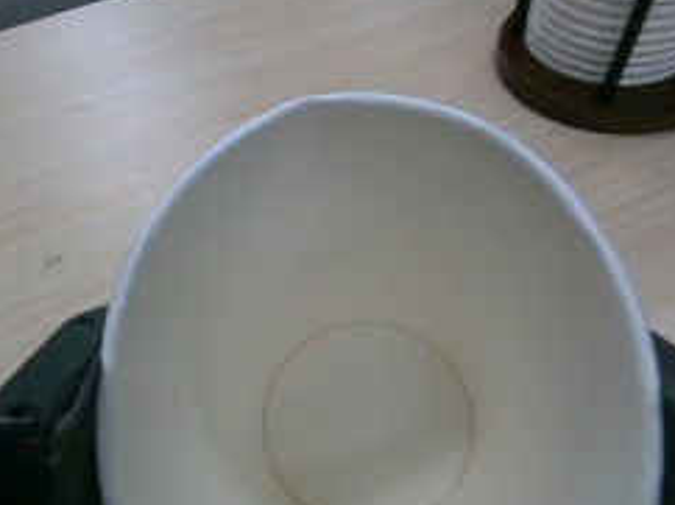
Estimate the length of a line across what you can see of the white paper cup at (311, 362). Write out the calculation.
Physical size ≈ 6.9 cm
Edges: (104, 362), (654, 362)
Size in pixels = 654 - 104 = 550 px
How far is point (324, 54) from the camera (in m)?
0.32
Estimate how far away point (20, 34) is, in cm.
36.7
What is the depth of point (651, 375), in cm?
7.4
